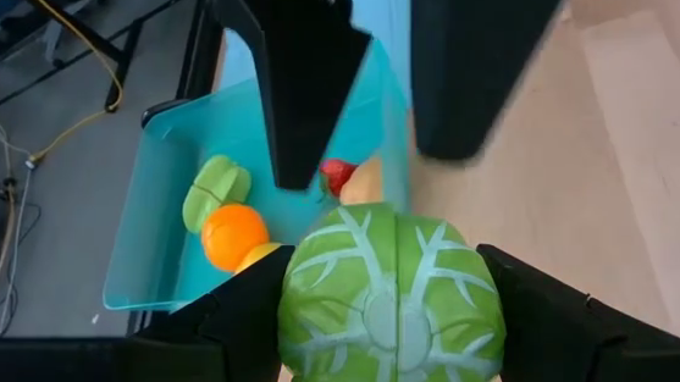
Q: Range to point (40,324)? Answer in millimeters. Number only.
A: 2016
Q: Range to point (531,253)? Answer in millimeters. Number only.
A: 239
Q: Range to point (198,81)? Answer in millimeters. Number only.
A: 2144
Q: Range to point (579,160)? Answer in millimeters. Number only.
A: 246
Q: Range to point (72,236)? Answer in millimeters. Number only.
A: 2190
